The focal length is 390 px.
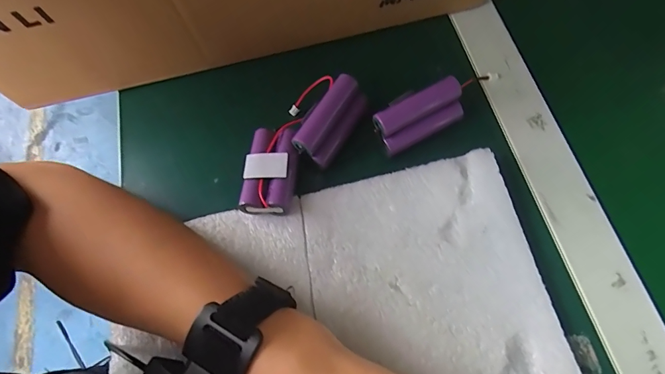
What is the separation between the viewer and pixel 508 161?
28.5cm

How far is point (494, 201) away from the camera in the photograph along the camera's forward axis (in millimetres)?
265

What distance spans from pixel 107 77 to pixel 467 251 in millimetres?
310

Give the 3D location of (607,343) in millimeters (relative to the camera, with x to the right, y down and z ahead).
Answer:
(170, 97, 243)

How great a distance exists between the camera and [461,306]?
0.814 feet

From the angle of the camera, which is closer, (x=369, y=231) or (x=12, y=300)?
(x=369, y=231)

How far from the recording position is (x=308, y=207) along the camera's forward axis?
0.281 metres

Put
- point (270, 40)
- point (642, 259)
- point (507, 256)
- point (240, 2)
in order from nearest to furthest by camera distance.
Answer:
point (507, 256) → point (240, 2) → point (270, 40) → point (642, 259)

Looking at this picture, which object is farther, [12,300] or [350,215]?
[12,300]

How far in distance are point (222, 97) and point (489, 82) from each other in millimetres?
224

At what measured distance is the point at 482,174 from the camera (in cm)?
27.1

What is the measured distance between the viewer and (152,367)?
8.86 inches

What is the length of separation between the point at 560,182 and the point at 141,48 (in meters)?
0.330

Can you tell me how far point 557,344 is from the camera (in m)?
0.235

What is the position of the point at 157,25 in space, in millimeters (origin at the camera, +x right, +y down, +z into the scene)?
(-128, -118, 288)

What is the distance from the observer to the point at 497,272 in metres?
0.252

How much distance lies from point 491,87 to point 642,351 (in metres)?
0.205

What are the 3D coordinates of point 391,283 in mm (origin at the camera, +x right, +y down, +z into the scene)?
(39, 63, 257)

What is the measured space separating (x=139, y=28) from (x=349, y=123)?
0.542 ft

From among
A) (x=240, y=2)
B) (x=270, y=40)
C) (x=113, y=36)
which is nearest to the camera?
(x=113, y=36)

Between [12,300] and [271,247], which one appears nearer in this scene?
[271,247]

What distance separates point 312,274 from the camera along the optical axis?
26.1 centimetres

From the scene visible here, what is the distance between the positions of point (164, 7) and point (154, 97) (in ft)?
0.296
